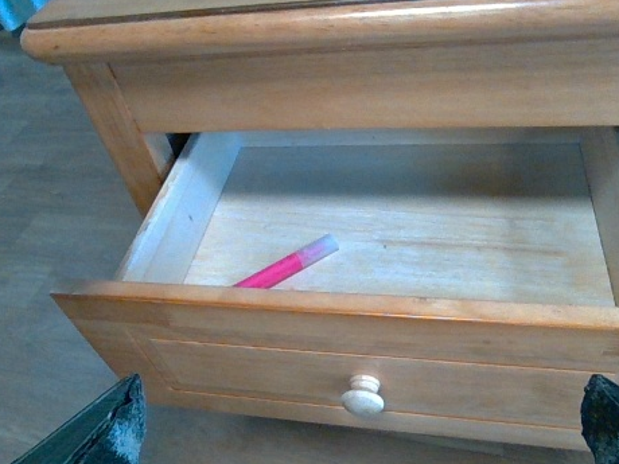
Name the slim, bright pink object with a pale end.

A pink marker

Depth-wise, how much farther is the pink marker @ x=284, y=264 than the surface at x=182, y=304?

about 13.6 centimeters

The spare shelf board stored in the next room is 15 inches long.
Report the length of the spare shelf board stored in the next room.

The spare shelf board is 15 inches long.

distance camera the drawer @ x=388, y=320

about 27.2 centimeters

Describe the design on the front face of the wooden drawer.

It has a rectangular panel outline set into the wood.

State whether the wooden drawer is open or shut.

The drawer is open.

